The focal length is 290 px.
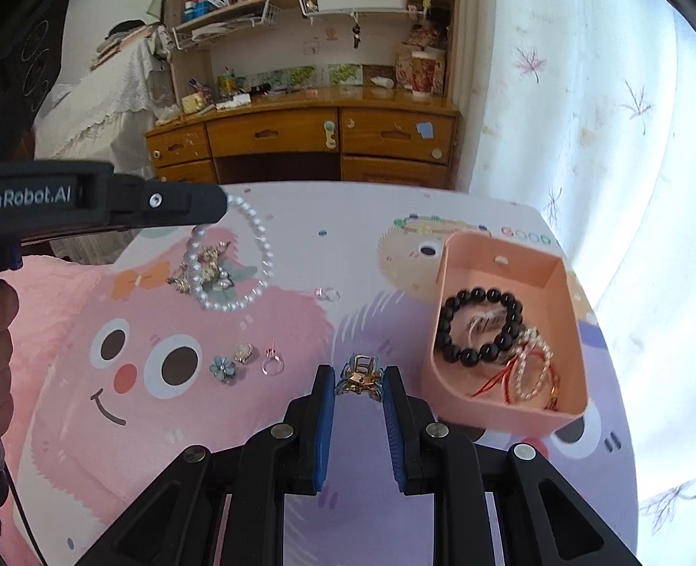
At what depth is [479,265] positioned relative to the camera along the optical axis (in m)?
0.298

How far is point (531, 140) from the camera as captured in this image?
0.408m

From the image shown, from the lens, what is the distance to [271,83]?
1.201m

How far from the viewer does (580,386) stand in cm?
15.8

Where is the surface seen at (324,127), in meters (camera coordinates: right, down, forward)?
(-0.076, -0.493, 0.827)

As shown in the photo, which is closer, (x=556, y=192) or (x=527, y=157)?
(x=556, y=192)

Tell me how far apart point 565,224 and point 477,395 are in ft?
1.040

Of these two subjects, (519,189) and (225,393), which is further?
(519,189)

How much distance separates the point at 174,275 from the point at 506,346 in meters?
0.372

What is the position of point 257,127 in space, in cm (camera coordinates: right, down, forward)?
(-30.9, -53.5, 85.8)

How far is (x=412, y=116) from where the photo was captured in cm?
74.8

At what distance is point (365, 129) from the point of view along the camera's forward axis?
80.8 cm

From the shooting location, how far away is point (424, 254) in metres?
0.331

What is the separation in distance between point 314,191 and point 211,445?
38.6cm

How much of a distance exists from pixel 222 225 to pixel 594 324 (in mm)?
515

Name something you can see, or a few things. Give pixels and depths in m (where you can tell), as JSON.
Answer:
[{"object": "small gold charm", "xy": [244, 353], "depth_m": 0.242}, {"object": "pearl bracelet", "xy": [535, 368]}, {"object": "gold brooch", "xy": [210, 260], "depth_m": 0.338}, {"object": "pearl necklace", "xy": [250, 264]}, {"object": "clear ring", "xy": [328, 294]}, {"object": "pink ring", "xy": [274, 364]}]

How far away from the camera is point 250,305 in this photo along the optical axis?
11.15 inches

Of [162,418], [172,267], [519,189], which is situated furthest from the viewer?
[519,189]
